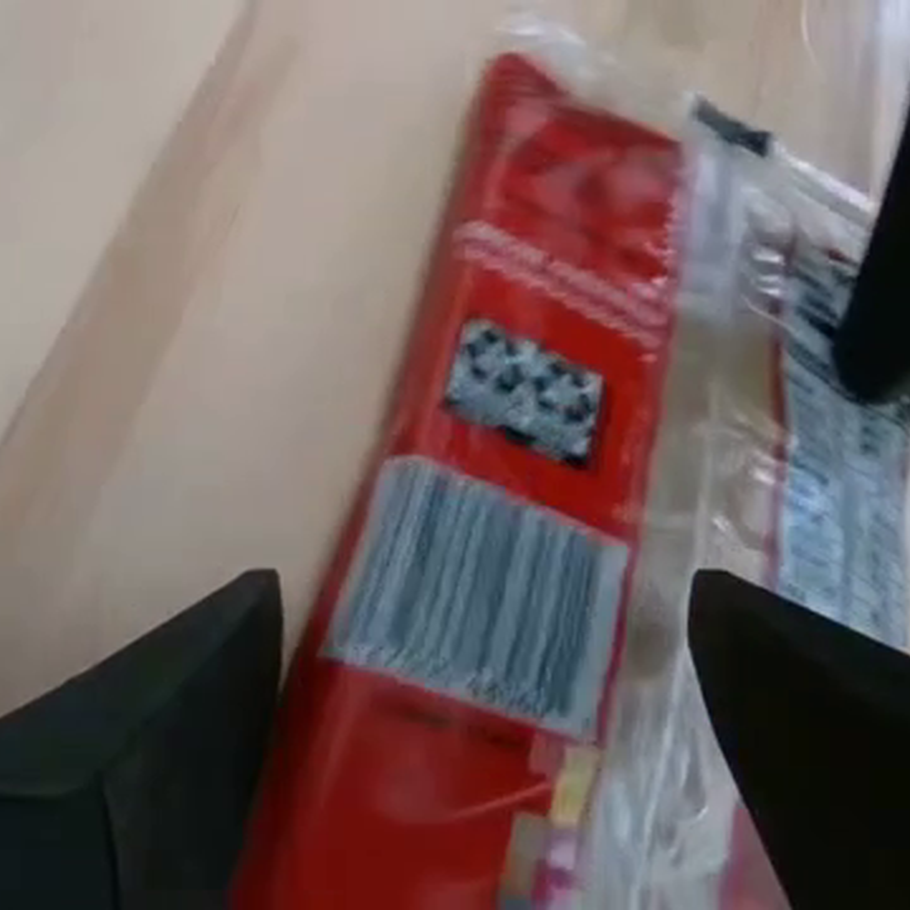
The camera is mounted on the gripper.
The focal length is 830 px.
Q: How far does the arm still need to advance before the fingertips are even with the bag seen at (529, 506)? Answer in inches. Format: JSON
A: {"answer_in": 0.4}
